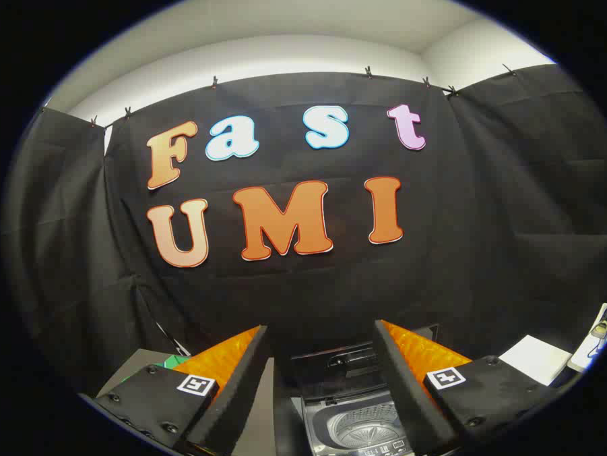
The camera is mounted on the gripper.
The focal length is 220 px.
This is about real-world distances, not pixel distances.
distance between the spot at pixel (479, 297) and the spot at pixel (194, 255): 1.498 meters.
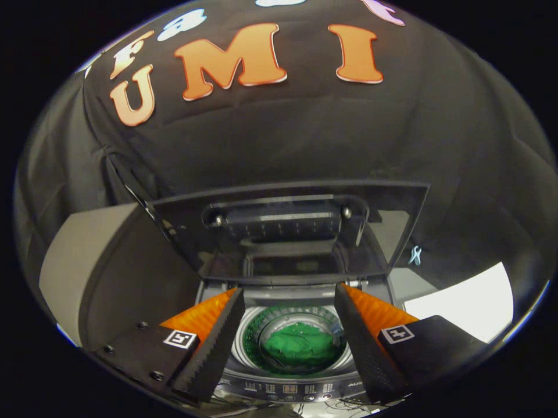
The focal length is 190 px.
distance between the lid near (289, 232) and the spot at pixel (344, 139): 0.556 meters.
